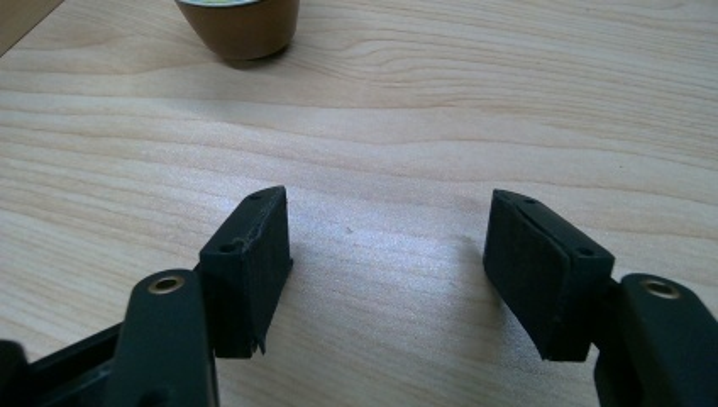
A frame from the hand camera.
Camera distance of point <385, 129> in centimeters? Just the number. 13.1
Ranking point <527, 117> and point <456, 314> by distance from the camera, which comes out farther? point <527, 117>
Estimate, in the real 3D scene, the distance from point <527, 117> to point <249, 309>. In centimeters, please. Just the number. 11.7
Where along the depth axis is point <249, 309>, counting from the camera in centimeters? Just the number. 6.8
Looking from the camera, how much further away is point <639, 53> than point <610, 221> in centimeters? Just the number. 3.9
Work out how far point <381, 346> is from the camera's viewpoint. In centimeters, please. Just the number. 9.5
